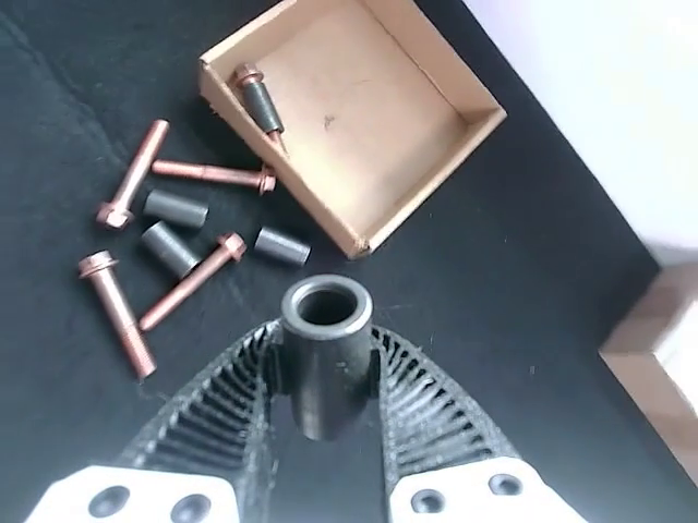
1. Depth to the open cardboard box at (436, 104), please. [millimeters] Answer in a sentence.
Along the camera's viewing axis, the open cardboard box at (436, 104) is 382 mm out.
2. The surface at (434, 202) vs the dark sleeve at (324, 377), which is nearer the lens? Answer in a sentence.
In the depth comparison of the surface at (434, 202) and the dark sleeve at (324, 377), the closer one is the dark sleeve at (324, 377).
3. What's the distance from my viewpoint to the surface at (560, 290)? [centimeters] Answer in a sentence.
Looking through the camera, the surface at (560, 290) is about 39.6 cm away.
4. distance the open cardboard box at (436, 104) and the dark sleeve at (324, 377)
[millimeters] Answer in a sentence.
The real-world distance between the open cardboard box at (436, 104) and the dark sleeve at (324, 377) is approximately 318 mm.
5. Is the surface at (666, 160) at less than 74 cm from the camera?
Yes
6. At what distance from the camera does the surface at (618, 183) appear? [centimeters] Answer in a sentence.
The distance between the lens and the surface at (618, 183) is 42.2 cm.
